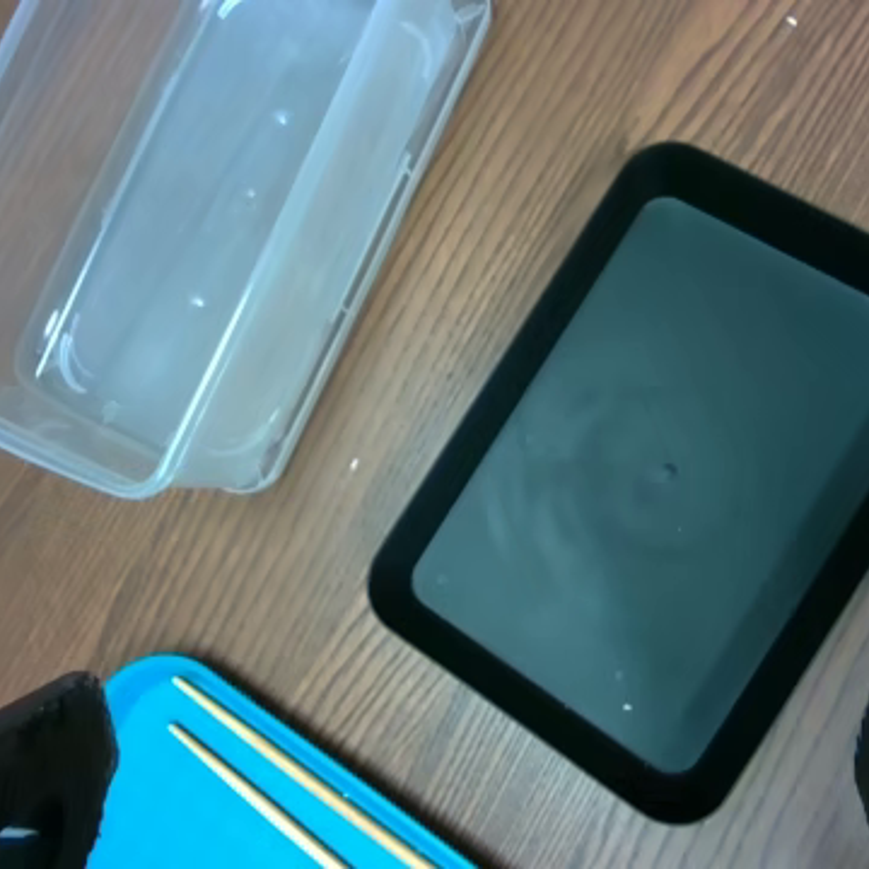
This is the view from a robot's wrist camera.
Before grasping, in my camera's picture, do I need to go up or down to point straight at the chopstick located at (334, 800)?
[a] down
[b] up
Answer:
[a]
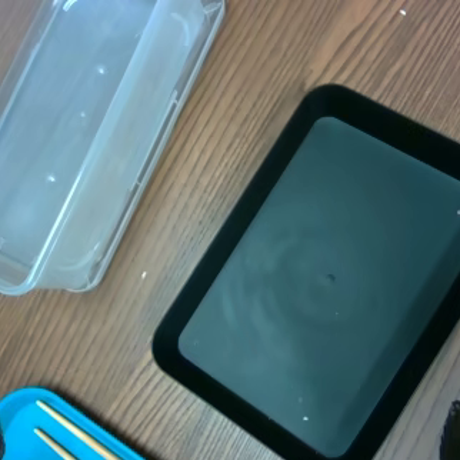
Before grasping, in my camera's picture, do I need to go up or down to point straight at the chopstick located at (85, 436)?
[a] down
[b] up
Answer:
[a]
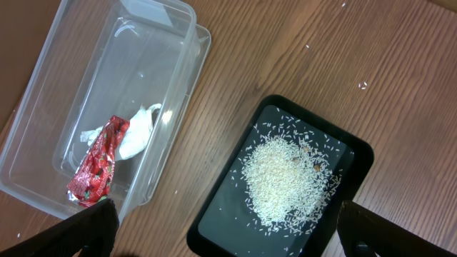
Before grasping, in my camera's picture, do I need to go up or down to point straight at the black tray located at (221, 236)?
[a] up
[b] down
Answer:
[b]
